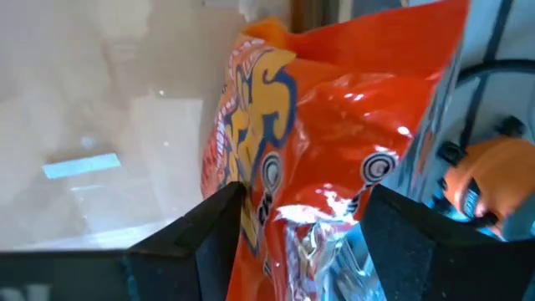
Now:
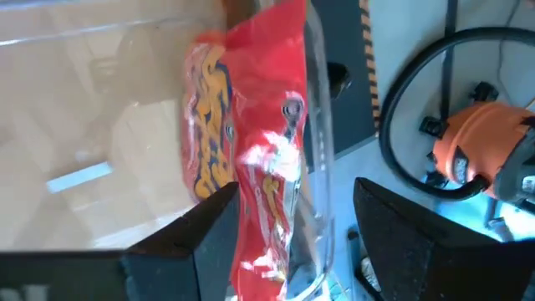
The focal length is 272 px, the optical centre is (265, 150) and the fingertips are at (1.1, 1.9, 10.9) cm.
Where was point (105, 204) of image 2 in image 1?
[108, 198]
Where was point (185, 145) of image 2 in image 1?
[211, 151]
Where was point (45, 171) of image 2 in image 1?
[44, 153]
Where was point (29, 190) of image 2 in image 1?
[25, 170]
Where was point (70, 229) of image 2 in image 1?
[64, 220]
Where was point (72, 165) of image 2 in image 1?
[74, 151]
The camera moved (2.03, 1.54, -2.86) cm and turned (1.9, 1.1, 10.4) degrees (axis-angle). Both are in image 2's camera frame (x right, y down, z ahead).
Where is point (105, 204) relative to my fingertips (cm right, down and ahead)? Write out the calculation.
In image 1: (108, 198)
Lens distortion: small
Without the rotation = (108, 198) rotated by (-1.9, -1.1, -10.4) degrees = (112, 237)
Disparity in y = 237 − 204 = 33 px
Pixels from centre = 237 − 150 = 87 px
Depth = (focal length × move down − pixels from centre × move ahead) ÷ disparity = (272 × 1.54 − 87 × (-2.86)) ÷ 33 = (418.88 − (-248.82)) ÷ 33 = 667.7 ÷ 33 = 20.2 cm
Right of the camera = (x − centre x) × depth ÷ focal length = (105 − 265) × 20.2 ÷ 272 = -11.9 cm
Down from the camera = (y − centre y) × depth ÷ focal length = (204 − 150) × 20.2 ÷ 272 = 4.0 cm
Offset = (right, down, depth) − fingertips = (-11.9, 4.0, 20.2) − (1.1, 1.9, 10.9) = (-13.0, 2.1, 9.3) cm
Between the fingers? no
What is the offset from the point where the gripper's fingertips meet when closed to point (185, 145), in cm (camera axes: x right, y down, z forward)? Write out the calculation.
In image 1: (211, 151)
Lens distortion: small
Without the rotation = (211, 151) rotated by (-1.9, -1.1, -10.4) degrees = (207, 170)
Disparity in y = 170 − 145 = 25 px
Pixels from centre = 170 − 150 = 20 px
Depth = (focal length × move down − pixels from centre × move ahead) ÷ disparity = (272 × 1.54 − 20 × (-2.86)) ÷ 25 = (418.88 − (-57.2)) ÷ 25 = 476.08 ÷ 25 = 19.0 cm
Right of the camera = (x − centre x) × depth ÷ focal length = (185 − 265) × 19.0 ÷ 272 = -5.6 cm
Down from the camera = (y − centre y) × depth ÷ focal length = (145 − 150) × 19.0 ÷ 272 = -0.3 cm
Offset = (right, down, depth) − fingertips = (-5.6, -0.3, 19.0) − (1.1, 1.9, 10.9) = (-6.7, -2.2, 8.1) cm
Between the fingers? no
